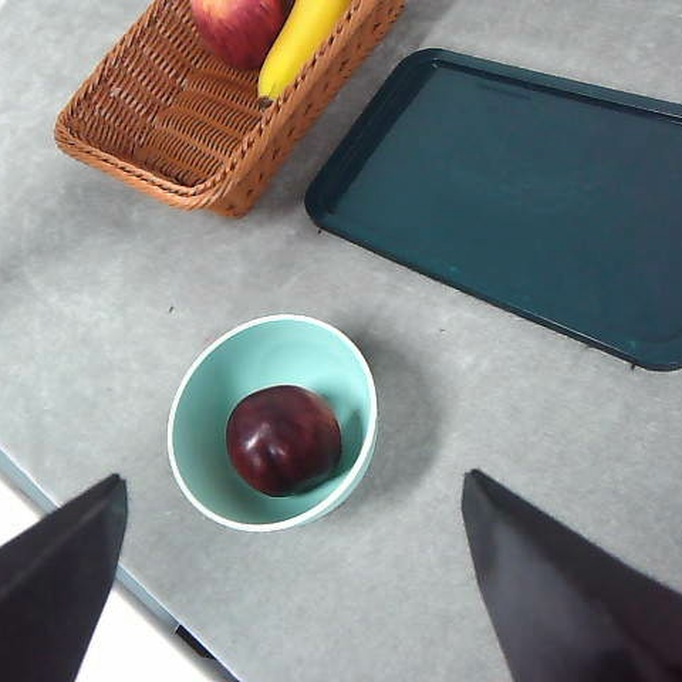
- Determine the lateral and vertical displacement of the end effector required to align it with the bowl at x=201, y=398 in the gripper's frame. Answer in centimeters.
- Left by 5.6 cm, down by 10.1 cm
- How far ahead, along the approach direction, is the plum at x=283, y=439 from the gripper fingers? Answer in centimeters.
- About 18.7 cm
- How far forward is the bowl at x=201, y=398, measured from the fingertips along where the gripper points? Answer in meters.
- About 0.242 m
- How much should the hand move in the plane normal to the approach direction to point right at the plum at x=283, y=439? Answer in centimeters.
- Left by 0.6 cm, down by 9.7 cm
